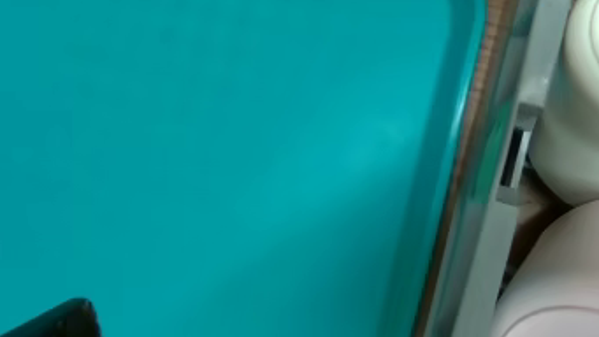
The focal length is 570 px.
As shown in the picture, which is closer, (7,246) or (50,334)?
(50,334)

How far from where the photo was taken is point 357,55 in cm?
26.8

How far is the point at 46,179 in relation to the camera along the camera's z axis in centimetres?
30.9

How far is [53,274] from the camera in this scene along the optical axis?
306mm

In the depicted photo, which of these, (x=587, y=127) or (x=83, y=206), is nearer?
(x=587, y=127)

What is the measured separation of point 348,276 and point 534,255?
0.101 m

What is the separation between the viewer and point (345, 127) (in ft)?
0.883

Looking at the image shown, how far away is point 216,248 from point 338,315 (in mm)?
66

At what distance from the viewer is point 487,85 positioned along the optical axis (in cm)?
24.8

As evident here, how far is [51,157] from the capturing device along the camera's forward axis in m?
0.308

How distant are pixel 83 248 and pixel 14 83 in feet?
0.310

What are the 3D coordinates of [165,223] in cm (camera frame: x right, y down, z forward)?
(-6.4, 2.6, 29.2)

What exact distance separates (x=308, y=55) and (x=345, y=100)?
29 millimetres

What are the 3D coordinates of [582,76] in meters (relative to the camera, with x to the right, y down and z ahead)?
(0.080, -0.026, 0.151)

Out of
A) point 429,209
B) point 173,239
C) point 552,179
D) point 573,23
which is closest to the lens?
point 573,23

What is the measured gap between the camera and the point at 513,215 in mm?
157

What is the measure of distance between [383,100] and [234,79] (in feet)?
0.245

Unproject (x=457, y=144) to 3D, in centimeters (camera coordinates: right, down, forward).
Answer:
(7.0, -1.0, 24.6)

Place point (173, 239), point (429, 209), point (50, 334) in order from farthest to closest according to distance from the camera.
point (173, 239) > point (429, 209) > point (50, 334)

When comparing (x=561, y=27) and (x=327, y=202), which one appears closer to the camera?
(x=561, y=27)

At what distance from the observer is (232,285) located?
282 millimetres

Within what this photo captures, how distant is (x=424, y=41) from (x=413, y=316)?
0.126 m

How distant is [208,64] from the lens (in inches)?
11.33
